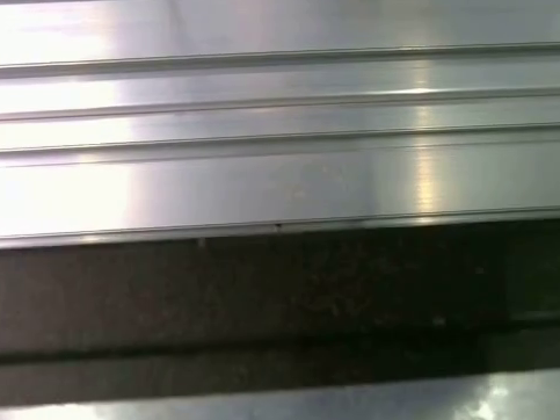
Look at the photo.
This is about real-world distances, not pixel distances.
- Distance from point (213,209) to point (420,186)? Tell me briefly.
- The 3D distance between point (420,186) and point (213,209) comes to 9.6 cm.
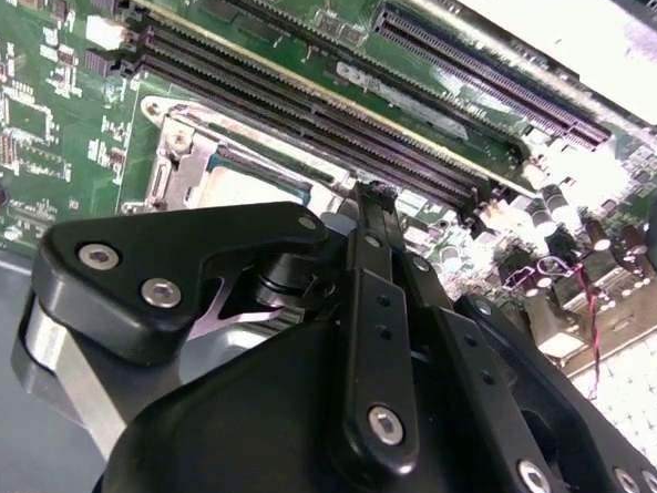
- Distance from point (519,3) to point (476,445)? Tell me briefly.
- The 3D distance between point (476,445) and point (519,3) comes to 7.2 cm.
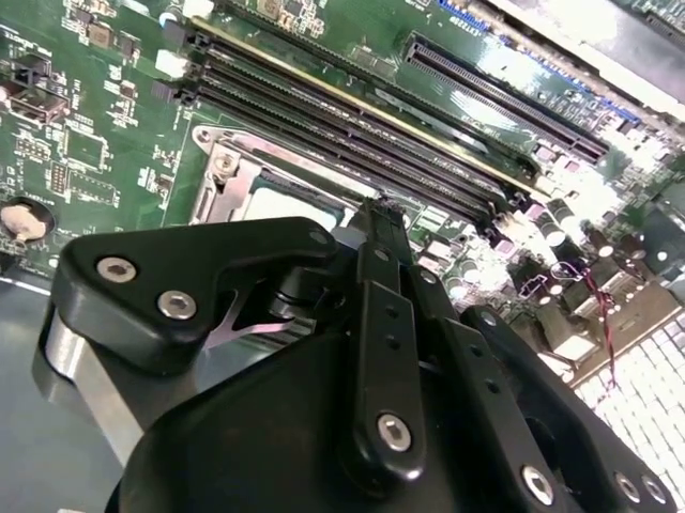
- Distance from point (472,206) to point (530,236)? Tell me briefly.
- The 3D distance between point (530,236) and point (472,206) comes to 3.5 cm.
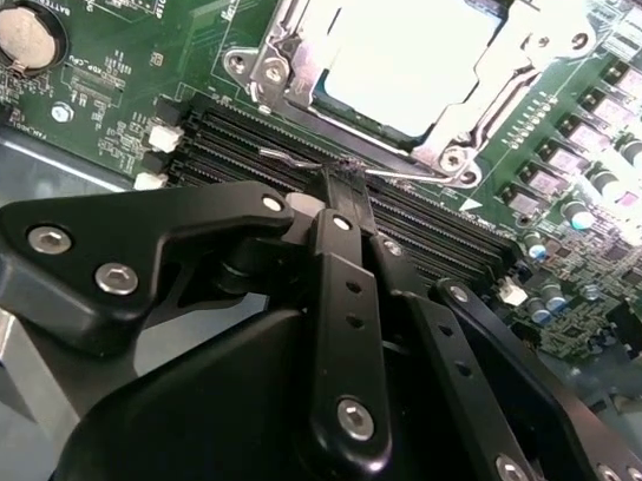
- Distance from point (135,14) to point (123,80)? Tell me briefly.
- The 3D distance between point (123,80) and point (135,14) comes to 2.4 cm.
